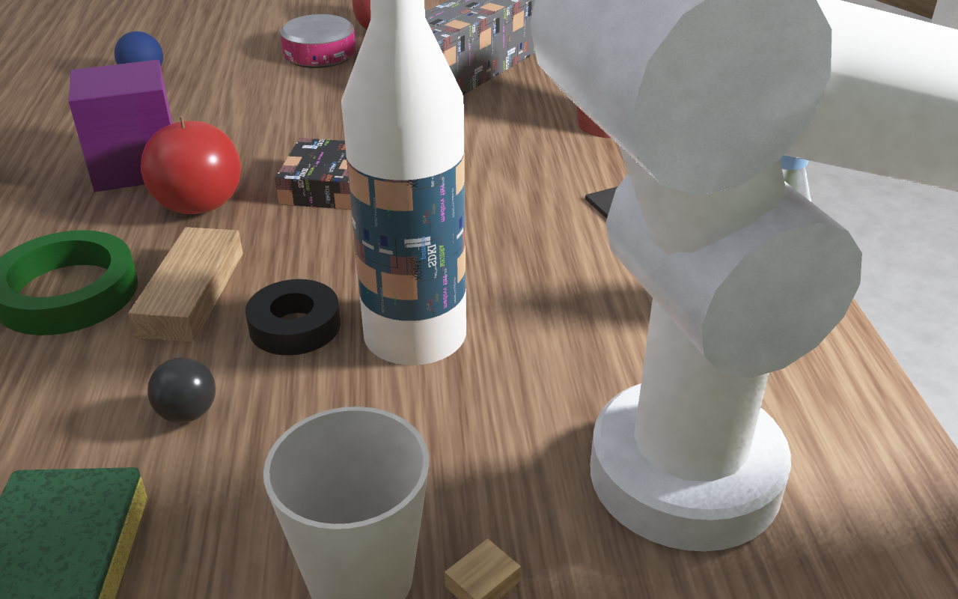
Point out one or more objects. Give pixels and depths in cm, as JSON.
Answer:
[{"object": "block", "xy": [483, 573], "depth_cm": 51.3}, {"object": "box", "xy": [117, 118], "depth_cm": 83.0}]

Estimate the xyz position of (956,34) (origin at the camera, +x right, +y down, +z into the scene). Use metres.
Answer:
(0.205, -0.114, 0.405)

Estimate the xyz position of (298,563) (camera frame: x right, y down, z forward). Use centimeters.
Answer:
(-9.3, 13.6, 48.5)

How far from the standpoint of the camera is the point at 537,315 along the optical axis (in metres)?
0.72

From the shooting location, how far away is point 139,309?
68.3cm

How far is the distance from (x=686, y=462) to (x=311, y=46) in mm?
723

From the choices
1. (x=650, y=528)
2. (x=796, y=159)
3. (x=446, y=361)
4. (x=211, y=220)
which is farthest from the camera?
(x=211, y=220)

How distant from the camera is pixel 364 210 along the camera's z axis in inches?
23.79

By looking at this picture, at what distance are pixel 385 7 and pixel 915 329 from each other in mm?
1941

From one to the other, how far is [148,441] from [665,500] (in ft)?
1.08

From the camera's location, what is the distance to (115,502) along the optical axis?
53.6 cm

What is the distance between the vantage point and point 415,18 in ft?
1.79

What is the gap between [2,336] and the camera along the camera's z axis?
69.7 centimetres

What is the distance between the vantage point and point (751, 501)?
52.5 centimetres

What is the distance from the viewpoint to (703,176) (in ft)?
1.25

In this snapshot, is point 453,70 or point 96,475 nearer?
point 96,475

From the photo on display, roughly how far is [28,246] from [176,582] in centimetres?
35.4
